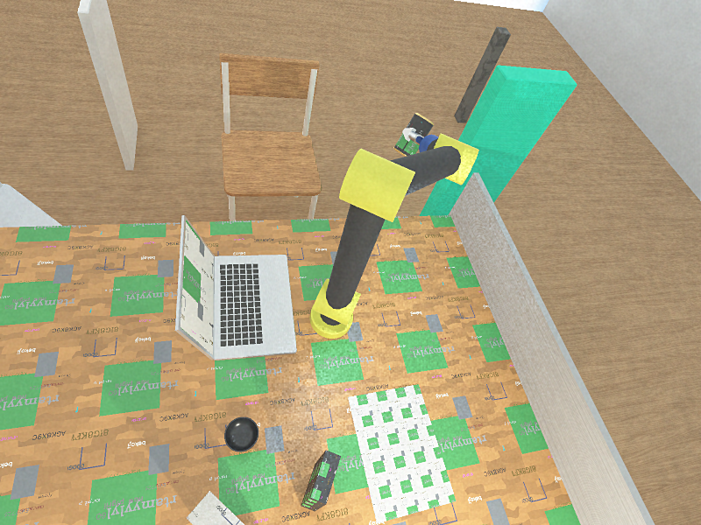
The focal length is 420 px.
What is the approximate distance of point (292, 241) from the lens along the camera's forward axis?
1.390 m

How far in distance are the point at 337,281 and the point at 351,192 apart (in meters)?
0.330

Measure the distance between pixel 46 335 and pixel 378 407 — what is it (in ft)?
2.856

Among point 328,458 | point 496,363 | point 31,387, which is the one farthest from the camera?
point 496,363

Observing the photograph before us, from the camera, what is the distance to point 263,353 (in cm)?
114.5

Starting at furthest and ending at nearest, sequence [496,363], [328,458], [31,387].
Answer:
[496,363] → [31,387] → [328,458]

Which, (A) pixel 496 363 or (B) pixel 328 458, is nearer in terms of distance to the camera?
(B) pixel 328 458

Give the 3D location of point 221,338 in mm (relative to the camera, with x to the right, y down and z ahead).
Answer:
(-349, 205, 1144)

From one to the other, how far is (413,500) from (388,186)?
78.2 cm

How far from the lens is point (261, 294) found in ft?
4.080

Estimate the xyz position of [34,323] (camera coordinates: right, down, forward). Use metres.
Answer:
(-0.806, 0.155, 1.079)

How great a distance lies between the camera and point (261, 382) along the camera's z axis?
1111mm

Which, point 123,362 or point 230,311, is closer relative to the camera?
point 123,362

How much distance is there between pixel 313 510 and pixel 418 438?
1.046 feet

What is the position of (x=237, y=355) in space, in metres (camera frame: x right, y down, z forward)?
(-0.302, 0.248, 1.126)

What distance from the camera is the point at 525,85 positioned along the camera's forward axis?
4.491 feet

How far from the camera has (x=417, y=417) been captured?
1143 mm

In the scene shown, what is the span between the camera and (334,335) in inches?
47.34

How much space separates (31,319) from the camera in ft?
3.551

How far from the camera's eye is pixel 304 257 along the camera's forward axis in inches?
53.65

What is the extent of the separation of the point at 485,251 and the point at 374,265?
0.372 metres

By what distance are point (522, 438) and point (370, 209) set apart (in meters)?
0.851
